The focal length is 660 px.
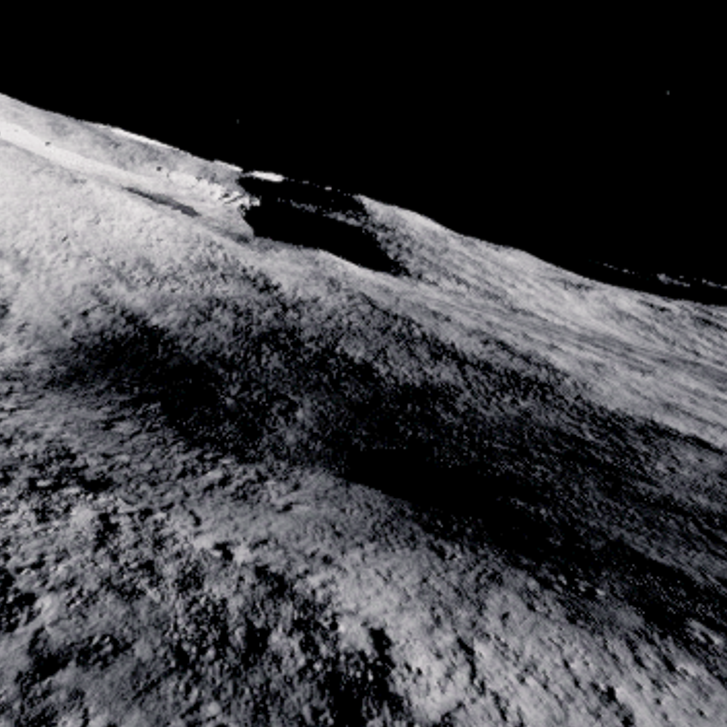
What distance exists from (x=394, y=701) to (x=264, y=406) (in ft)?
133

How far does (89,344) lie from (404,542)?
46344mm

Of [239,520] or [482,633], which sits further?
[239,520]

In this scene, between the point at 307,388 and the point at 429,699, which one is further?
the point at 307,388

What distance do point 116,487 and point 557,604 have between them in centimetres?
2062

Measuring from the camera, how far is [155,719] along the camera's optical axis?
44.8ft

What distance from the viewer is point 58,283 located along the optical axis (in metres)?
74.9

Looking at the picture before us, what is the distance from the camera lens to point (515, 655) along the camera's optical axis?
67.7 ft

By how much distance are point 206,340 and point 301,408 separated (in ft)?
68.7

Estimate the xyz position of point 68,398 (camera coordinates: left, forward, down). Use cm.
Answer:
(2242, 4999, 272)

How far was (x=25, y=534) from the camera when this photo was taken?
2257 centimetres

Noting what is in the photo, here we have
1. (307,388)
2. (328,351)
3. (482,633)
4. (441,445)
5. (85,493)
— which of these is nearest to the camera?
(482,633)

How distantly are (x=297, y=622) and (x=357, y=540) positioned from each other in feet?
33.3

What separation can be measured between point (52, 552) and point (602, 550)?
2517 centimetres

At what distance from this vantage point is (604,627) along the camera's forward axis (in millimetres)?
24262

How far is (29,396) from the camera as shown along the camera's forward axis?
48502mm

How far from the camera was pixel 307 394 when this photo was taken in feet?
200

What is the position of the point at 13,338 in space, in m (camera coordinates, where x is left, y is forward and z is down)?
(32.89, 61.58, -2.25)

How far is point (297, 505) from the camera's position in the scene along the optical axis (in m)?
34.4

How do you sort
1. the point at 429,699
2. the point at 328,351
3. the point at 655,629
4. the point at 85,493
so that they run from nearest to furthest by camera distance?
1. the point at 429,699
2. the point at 655,629
3. the point at 85,493
4. the point at 328,351

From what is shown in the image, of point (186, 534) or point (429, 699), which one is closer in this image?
point (429, 699)

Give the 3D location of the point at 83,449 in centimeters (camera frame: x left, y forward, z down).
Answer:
(1607, 3774, 500)

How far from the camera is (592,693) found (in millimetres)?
19068
